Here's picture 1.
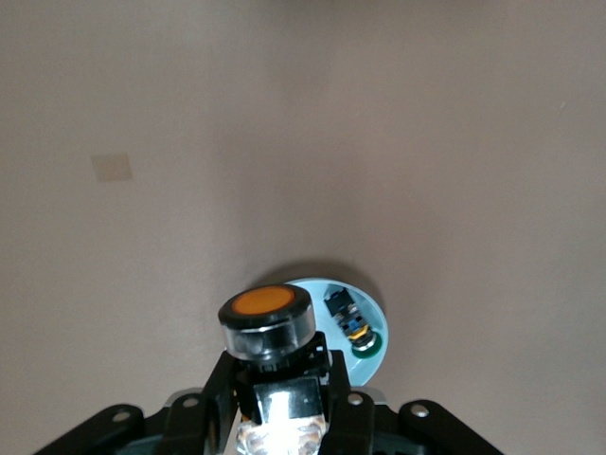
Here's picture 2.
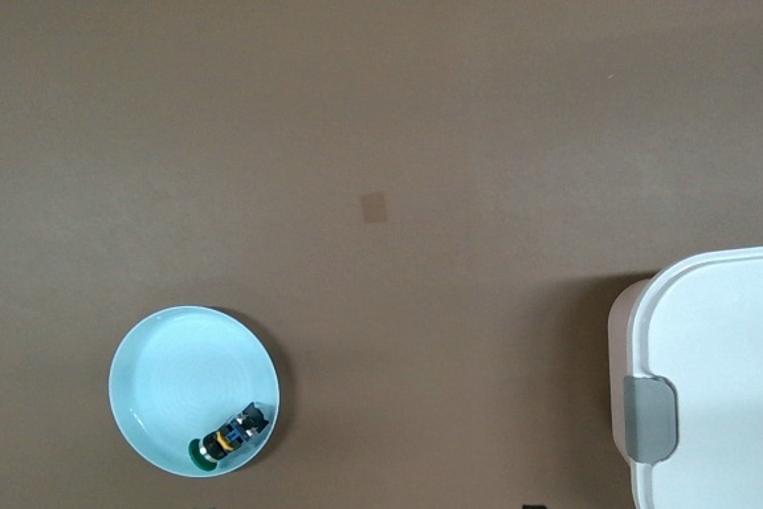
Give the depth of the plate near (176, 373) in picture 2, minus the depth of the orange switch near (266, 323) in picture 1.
43 cm.
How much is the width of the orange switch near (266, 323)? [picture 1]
Roughly 3 cm.
